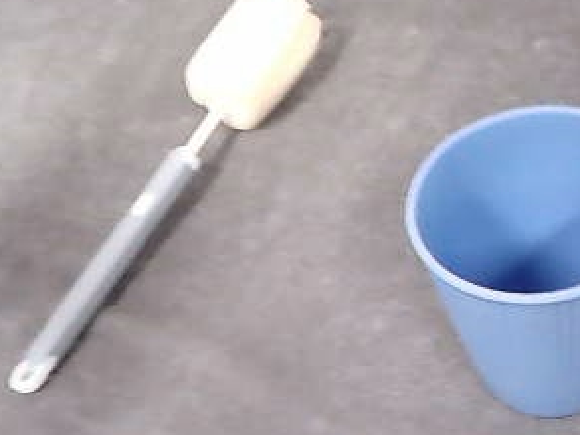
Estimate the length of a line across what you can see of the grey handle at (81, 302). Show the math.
Real size ≈ 16.5 cm
Edges: (18, 392), (190, 150)
Size in pixels = √((190 - 18)² + (392 - 150)²) = 297 px
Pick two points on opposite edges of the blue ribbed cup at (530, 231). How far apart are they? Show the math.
Real size ≈ 10.9 cm
Edges: (485, 382), (568, 107)
Size in pixels = √((568 - 485)² + (382 - 107)²) = 287 px
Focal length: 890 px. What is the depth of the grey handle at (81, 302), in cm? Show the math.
Distance from the camera = focal length × real size / size in pixels = 890 × 16.5 / 297 = 49.4 cm
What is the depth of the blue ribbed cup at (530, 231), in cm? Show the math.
Distance from the camera = focal length × real size / size in pixels = 890 × 10.9 / 287 = 33.8 cm
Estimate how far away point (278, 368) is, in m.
0.423
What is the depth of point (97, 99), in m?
0.581
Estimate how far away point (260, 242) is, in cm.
47.0
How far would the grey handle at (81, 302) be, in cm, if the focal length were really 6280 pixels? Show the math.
Distance from the camera = focal length × real size / size in pixels = 6280 × 16.5 / 297 = 348.9 cm
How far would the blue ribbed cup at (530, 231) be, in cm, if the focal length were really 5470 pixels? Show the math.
Distance from the camera = focal length × real size / size in pixels = 5470 × 10.9 / 287 = 207.7 cm
